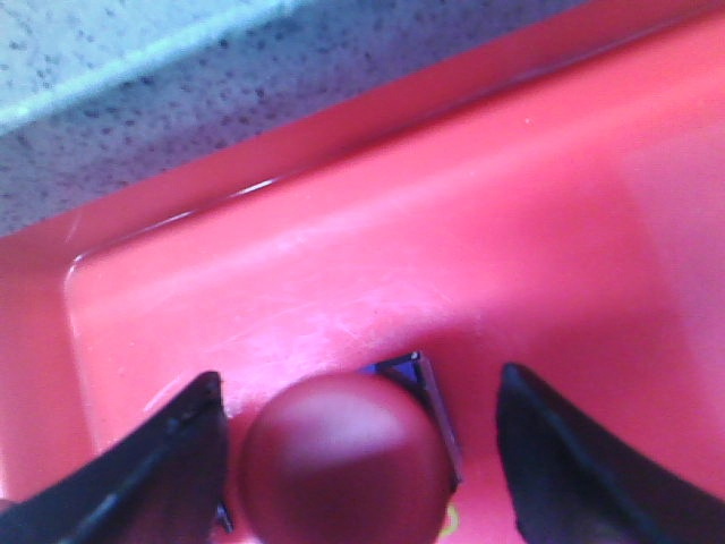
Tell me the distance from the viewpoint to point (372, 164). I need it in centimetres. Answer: 17.9 centimetres
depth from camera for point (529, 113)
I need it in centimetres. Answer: 17.2 centimetres
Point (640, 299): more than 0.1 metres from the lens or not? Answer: yes
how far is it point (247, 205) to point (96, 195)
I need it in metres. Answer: 0.055 metres
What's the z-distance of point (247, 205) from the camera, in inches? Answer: 7.3 inches
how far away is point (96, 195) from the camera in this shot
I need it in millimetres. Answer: 137 millimetres
